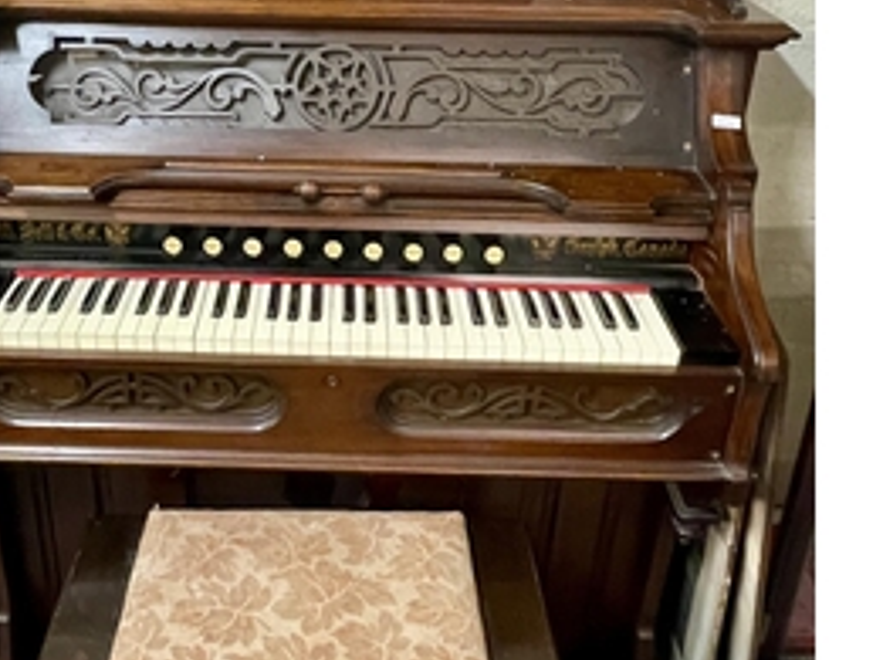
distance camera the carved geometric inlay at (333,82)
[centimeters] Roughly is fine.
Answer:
Roughly 144 cm from the viewpoint.
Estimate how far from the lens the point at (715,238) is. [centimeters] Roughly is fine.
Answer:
About 140 cm.
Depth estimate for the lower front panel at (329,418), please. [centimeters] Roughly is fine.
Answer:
Roughly 136 cm.
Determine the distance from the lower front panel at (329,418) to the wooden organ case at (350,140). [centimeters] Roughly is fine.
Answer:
My estimate is 34 cm.
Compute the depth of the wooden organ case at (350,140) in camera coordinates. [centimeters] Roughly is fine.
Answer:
The depth is 144 cm.
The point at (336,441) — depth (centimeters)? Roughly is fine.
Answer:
It's 137 cm away.
